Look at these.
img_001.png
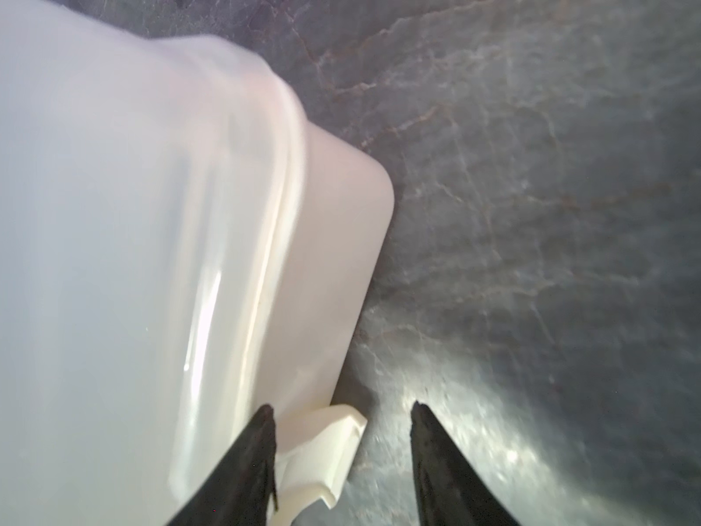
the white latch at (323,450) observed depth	14 cm
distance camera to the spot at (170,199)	6 cm
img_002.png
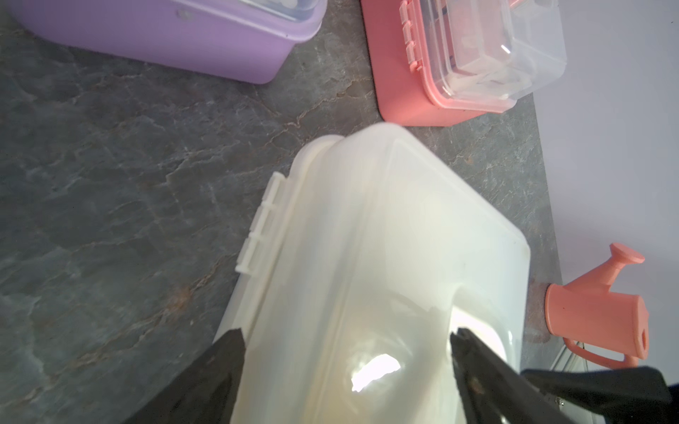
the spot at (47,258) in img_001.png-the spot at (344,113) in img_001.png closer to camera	the spot at (47,258) in img_001.png
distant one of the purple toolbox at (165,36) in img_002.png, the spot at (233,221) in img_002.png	the spot at (233,221) in img_002.png
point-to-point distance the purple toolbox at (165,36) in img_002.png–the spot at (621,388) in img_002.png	35 cm
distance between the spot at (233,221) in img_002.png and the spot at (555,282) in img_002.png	65 cm
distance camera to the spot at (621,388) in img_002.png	16 cm
